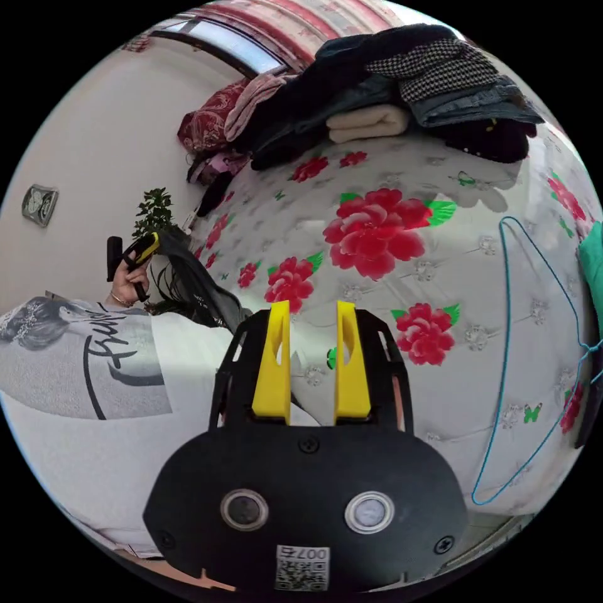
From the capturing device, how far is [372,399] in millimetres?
61

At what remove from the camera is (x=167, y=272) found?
109.4 cm

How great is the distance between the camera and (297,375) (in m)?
0.269

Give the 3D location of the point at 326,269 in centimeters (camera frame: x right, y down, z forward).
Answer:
(4.1, -6.6, 30.0)

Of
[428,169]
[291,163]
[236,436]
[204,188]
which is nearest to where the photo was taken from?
[236,436]

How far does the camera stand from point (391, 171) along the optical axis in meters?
0.276

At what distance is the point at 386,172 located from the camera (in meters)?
0.282

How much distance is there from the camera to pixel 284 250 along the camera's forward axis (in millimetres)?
383

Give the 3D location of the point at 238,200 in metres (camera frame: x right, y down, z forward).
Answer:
(-0.295, -0.489, 0.689)

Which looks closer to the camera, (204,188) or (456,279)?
(456,279)

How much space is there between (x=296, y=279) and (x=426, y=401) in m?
0.287

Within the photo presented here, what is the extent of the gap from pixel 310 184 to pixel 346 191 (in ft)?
0.461

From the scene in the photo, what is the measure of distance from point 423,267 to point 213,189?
3.929 feet

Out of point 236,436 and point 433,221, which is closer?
point 236,436

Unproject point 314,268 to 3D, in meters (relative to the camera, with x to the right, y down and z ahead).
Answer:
(0.020, -0.071, 0.316)

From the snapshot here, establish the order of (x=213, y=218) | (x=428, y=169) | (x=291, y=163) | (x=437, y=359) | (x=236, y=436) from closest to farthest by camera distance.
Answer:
1. (x=236, y=436)
2. (x=437, y=359)
3. (x=428, y=169)
4. (x=291, y=163)
5. (x=213, y=218)

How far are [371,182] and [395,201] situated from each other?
0.086 meters

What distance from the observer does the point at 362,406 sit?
0.059 m

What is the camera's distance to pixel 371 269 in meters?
0.252

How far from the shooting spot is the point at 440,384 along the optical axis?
15.7cm

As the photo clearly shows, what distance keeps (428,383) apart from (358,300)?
14.6 centimetres

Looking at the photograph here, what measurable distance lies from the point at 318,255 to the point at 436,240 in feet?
0.668
